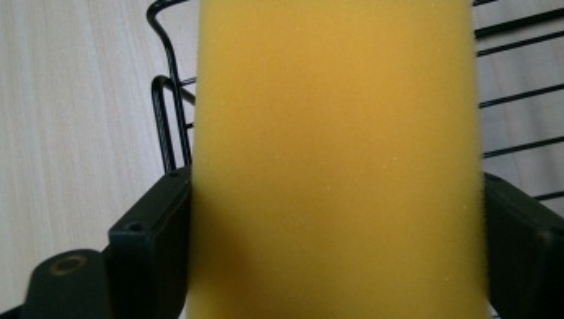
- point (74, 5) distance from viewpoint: 0.19m.
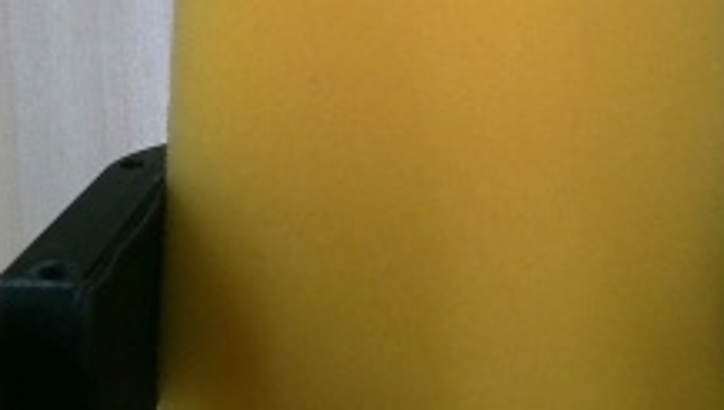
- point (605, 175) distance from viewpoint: 0.08m.
